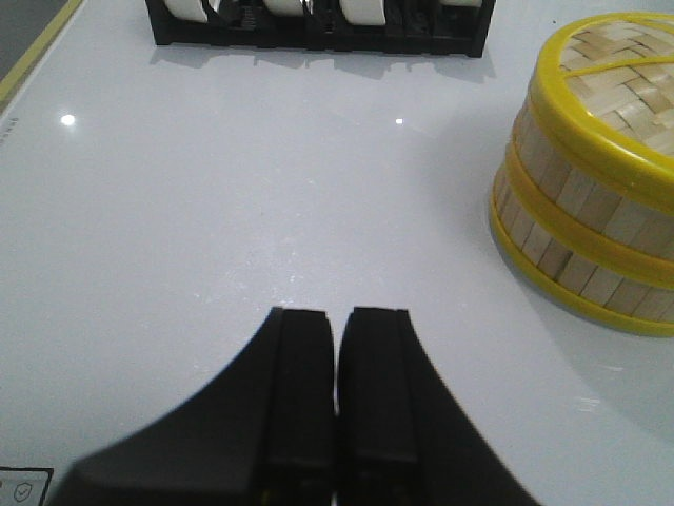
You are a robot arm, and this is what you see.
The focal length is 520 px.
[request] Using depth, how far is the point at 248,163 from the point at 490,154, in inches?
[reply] 9.5 inches
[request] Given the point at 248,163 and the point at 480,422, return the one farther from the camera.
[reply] the point at 248,163
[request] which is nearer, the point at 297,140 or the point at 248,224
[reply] the point at 248,224
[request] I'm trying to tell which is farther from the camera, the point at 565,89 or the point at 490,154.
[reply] the point at 490,154
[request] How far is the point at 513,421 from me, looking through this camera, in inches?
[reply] 13.2 inches
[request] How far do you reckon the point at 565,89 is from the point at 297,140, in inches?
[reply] 10.4 inches
